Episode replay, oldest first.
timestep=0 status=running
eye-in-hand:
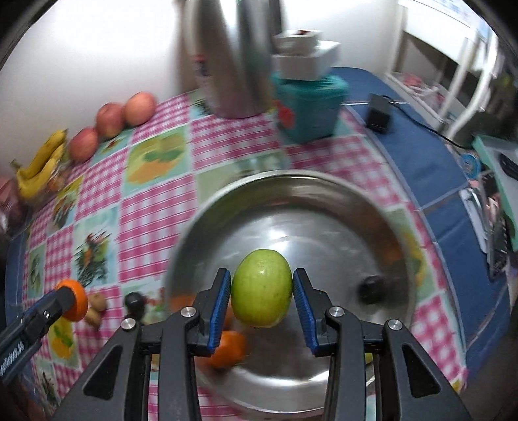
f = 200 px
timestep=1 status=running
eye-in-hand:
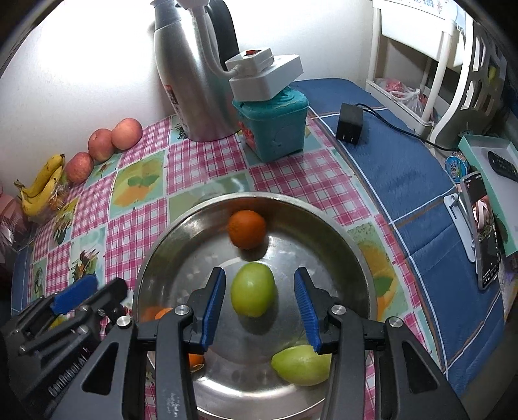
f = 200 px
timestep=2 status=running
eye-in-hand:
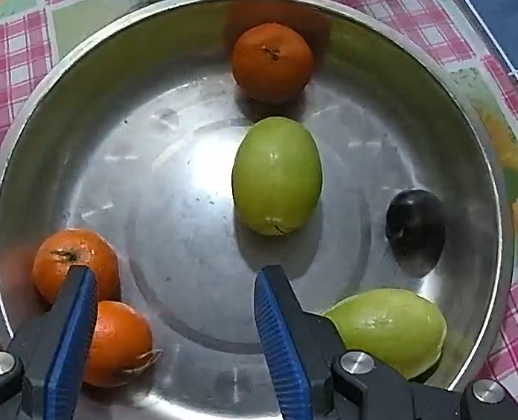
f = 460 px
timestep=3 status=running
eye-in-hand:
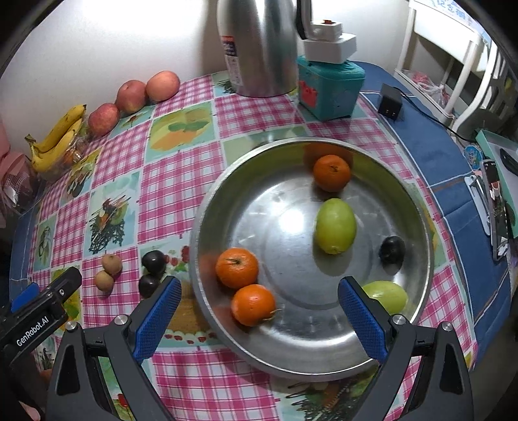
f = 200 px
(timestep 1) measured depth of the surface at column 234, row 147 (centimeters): 29.1
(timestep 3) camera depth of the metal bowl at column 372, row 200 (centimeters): 19.5
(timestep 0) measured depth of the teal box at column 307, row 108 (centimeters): 20.7
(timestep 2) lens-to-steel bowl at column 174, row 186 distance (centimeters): 21.6
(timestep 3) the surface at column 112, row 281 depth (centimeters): 18.2
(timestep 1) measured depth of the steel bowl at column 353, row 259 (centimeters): 16.3
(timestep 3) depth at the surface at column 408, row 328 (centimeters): 5.6
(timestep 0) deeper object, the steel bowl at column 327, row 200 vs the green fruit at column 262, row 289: steel bowl
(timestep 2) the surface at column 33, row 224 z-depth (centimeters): 19.0
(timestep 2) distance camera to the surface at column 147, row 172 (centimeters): 21.7
